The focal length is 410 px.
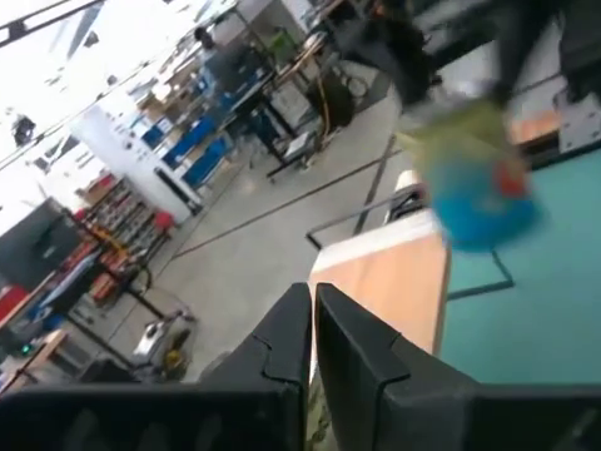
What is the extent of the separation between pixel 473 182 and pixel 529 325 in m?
0.282

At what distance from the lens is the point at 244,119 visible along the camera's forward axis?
447.3cm

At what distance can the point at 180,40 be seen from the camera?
5.243m

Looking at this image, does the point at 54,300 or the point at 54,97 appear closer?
the point at 54,300

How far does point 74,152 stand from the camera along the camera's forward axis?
4.589 m

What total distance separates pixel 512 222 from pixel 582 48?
0.389 m

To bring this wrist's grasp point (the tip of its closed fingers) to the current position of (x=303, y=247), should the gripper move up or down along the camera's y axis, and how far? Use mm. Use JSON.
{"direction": "down", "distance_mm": 146}

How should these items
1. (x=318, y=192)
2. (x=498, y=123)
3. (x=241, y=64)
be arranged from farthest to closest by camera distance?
1. (x=241, y=64)
2. (x=318, y=192)
3. (x=498, y=123)

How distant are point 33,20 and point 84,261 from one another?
1734 mm

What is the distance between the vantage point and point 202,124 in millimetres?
5578

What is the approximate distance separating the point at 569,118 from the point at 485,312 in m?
0.352

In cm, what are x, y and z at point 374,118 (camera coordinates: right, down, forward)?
(74.7, -108.3, 416.7)

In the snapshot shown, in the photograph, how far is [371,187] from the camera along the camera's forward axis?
3.069 m

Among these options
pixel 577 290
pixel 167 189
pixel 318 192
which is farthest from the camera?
pixel 167 189

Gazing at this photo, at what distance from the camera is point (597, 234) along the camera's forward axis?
1.570 feet

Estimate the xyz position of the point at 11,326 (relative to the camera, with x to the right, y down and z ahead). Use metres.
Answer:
(-2.030, 0.710, 2.698)

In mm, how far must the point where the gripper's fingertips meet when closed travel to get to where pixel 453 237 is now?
189

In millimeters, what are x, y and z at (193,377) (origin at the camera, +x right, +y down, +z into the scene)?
(-733, 1040, 2713)

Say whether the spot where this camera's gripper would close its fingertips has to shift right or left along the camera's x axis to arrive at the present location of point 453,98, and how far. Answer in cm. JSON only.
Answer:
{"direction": "right", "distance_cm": 8.8}

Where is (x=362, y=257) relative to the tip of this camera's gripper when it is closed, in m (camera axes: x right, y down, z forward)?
(0.070, 0.018, 0.380)

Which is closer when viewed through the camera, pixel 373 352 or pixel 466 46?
pixel 373 352

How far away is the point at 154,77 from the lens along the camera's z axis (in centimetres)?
516.9

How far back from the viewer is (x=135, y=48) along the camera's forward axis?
4972mm

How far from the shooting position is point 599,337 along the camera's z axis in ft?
1.296

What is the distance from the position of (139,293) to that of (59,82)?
9.237 feet

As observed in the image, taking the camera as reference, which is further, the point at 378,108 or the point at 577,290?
the point at 378,108

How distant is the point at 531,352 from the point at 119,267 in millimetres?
3394
